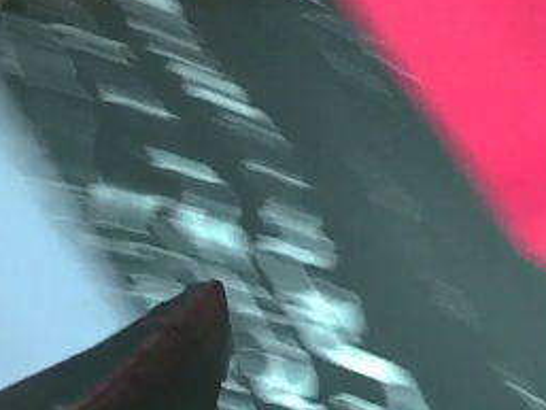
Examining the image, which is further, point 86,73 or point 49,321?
point 49,321

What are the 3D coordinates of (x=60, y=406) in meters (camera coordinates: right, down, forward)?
(-0.022, 0.021, 0.093)

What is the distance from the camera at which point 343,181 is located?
0.315 m

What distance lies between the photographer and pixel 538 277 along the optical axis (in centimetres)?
28.3

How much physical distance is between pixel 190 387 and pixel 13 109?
0.302m

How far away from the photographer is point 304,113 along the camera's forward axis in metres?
0.315

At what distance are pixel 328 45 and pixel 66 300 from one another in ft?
0.670

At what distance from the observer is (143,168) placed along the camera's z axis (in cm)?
37.0

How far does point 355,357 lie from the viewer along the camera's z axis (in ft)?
1.114

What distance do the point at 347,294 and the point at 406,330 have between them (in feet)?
0.092

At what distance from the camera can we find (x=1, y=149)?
1.363 feet

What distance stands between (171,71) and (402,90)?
0.103 metres

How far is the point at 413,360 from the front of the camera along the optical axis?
1.065ft

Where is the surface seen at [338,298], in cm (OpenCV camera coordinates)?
(2.7, 3.8, 33.5)

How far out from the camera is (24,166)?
1.348 feet

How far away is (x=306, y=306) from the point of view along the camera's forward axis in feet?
1.132

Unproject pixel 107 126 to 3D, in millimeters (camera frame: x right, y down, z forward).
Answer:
(-70, -34, 373)

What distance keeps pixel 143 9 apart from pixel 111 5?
1.7 centimetres

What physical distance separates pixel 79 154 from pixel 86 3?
0.069m
